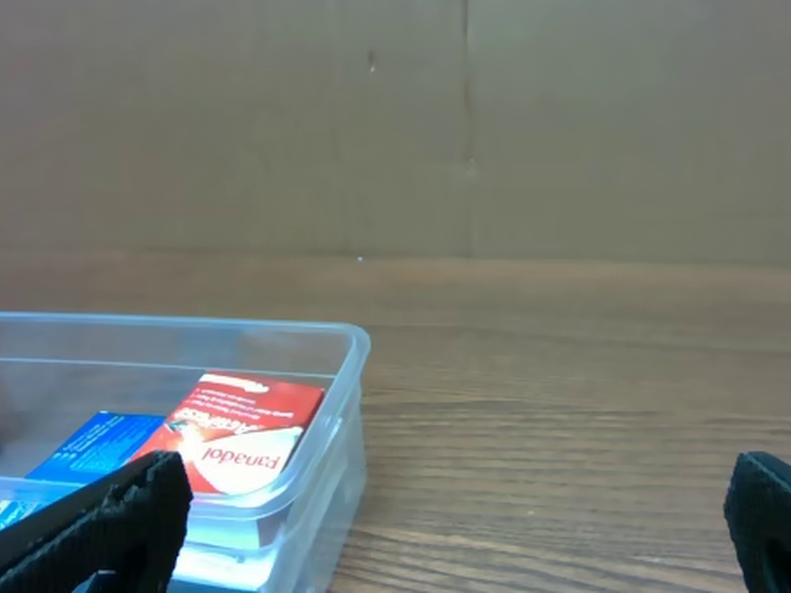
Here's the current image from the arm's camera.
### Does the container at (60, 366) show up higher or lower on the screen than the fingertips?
The container at (60, 366) is higher in the photo.

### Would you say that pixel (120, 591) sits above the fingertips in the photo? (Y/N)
N.

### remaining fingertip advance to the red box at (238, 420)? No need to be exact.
0.16 m in the pointing direction.

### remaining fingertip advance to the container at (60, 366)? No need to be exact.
0.24 m in the pointing direction.

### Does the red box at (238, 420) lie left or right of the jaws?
Looks like left.

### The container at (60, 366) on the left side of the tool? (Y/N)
Y

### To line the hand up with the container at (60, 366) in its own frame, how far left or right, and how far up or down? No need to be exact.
It's 0.26 m to the left and 0.14 m down in the gripper's frame.

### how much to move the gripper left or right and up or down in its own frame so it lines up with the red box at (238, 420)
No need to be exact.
The alignment correction needed for the red box at (238, 420) in the end effector's frame is 0.11 m to the left and 0.12 m down.

